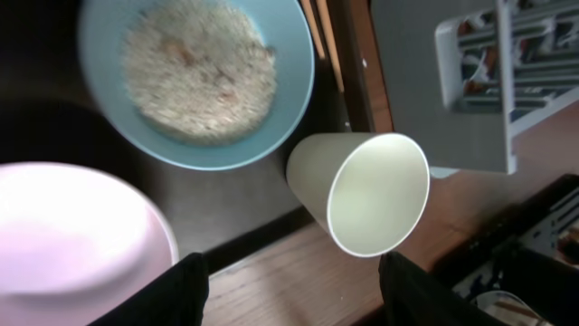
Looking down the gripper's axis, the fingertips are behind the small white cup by 12.8 cm.
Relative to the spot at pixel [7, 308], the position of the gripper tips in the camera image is higher.
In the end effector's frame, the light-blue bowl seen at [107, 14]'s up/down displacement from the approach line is 7.5 cm up.
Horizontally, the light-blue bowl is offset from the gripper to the left.
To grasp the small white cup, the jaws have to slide right.
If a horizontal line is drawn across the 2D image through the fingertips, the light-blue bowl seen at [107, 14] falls above it.
